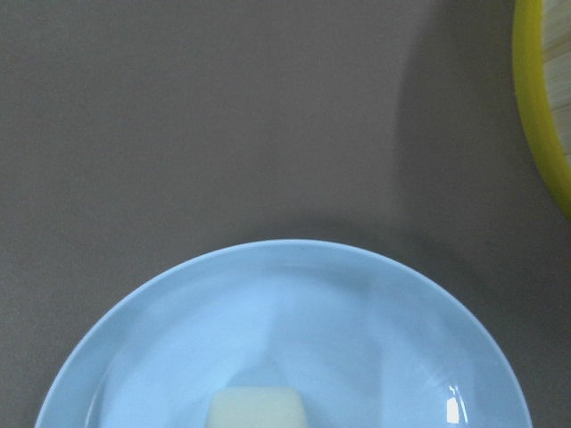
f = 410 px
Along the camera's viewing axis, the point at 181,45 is 16.2cm out.
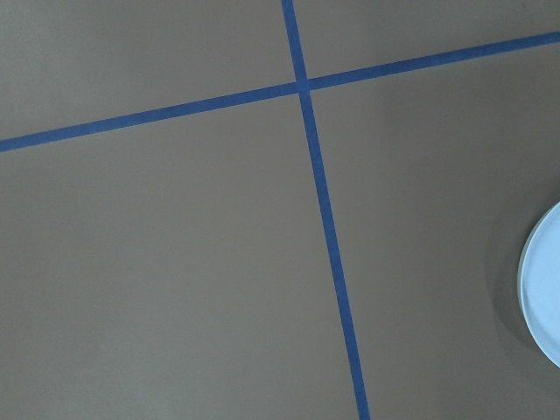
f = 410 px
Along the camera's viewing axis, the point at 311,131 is 36.0cm out.
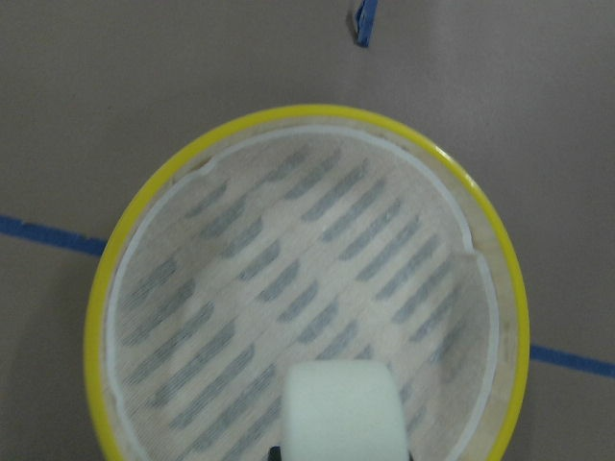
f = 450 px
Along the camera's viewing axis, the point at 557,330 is 31.2cm out.
